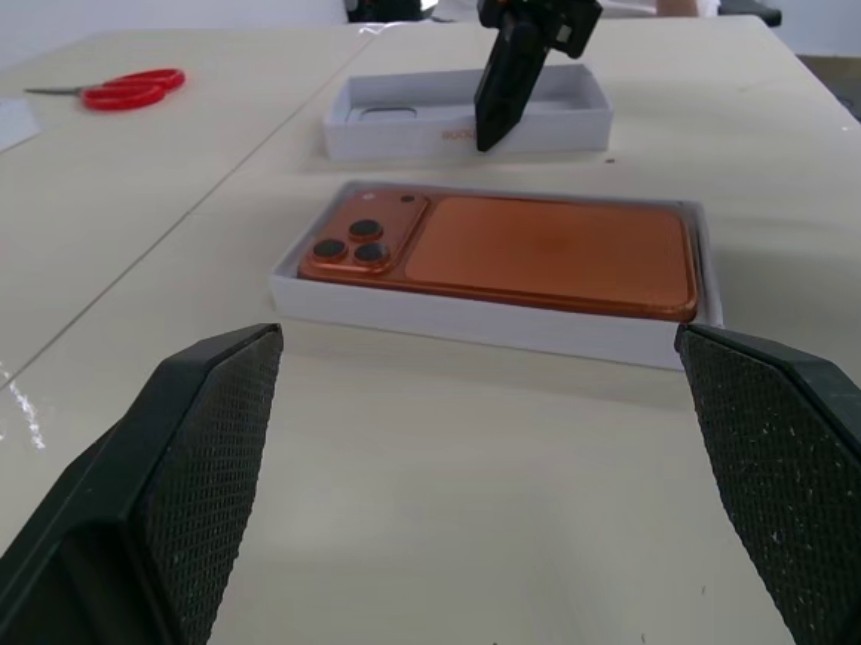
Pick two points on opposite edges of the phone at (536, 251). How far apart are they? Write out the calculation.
True size ~ 15.6 cm
Endpoints: (320, 231), (695, 266)
Size in pixels = sqrt((695 - 320)**2 + (266 - 231)**2) = 377 px
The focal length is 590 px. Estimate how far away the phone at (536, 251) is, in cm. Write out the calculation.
Depth = focal length * true size / size in pixels = 590 * 15.6 / 377 = 24.4 cm
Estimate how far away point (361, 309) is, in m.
0.24
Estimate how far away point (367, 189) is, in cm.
29.2
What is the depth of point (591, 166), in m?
0.35
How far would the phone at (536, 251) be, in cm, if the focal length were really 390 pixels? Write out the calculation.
Depth = focal length * true size / size in pixels = 390 * 15.6 / 377 = 16.1 cm
